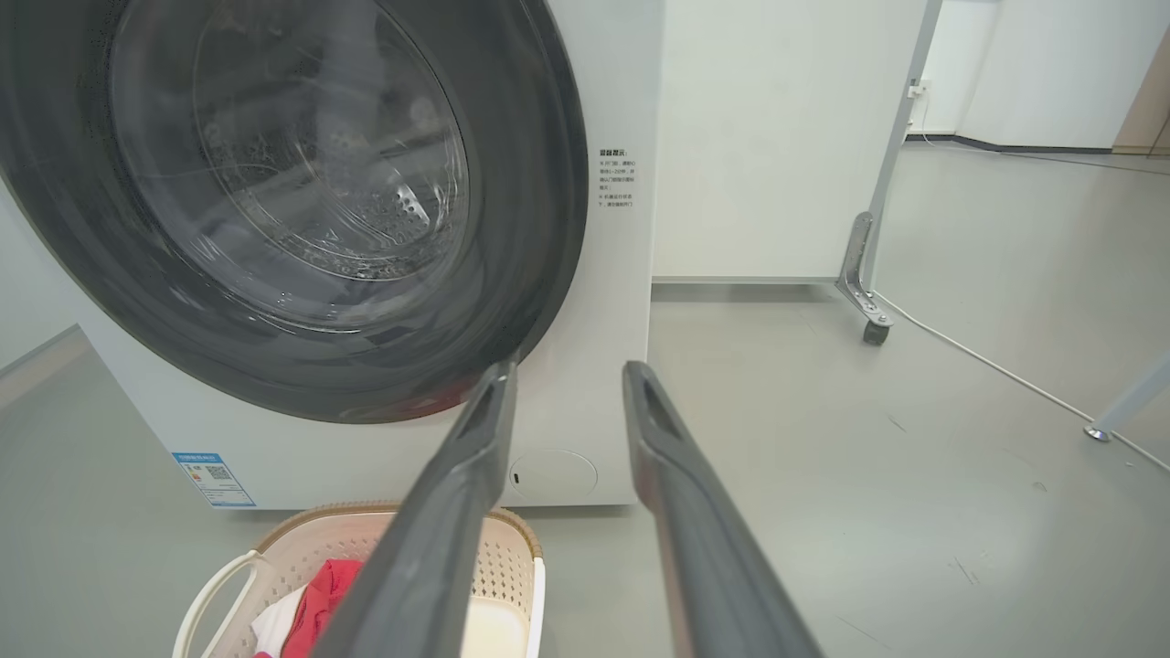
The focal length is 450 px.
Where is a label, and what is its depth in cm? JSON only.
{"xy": [615, 165], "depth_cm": 37.5}
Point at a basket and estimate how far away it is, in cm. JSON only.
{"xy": [331, 533], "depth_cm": 48.7}
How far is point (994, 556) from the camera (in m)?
0.550
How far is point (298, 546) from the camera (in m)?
0.470
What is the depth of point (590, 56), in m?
0.332
